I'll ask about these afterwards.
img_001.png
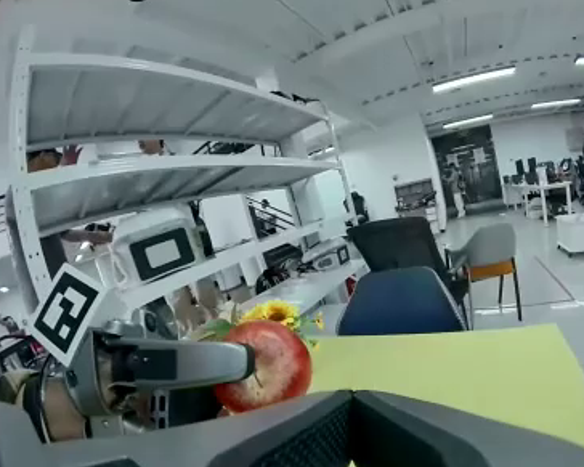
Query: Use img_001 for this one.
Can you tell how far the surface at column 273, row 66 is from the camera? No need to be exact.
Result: 2.3 m
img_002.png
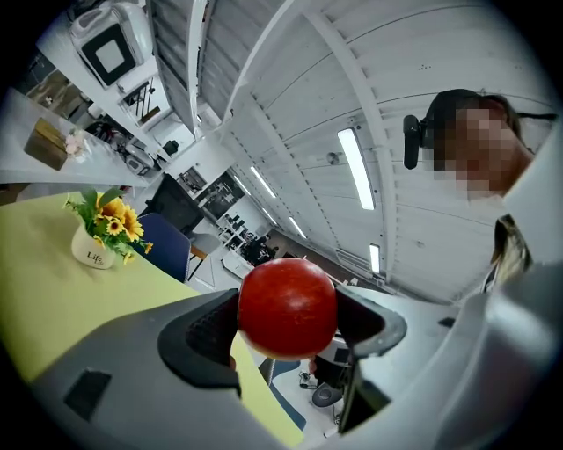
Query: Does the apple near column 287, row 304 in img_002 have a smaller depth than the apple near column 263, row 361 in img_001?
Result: Yes
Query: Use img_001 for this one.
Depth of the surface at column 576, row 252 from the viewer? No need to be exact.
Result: 1.5 m
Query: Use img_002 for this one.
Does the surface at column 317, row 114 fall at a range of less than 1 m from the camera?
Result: No
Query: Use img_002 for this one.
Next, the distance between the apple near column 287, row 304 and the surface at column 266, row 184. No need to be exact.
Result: 4.0 m
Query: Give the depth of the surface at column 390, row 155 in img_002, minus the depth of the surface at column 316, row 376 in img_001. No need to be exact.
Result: 0.8 m
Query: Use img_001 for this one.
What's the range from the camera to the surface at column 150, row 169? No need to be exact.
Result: 0.8 m
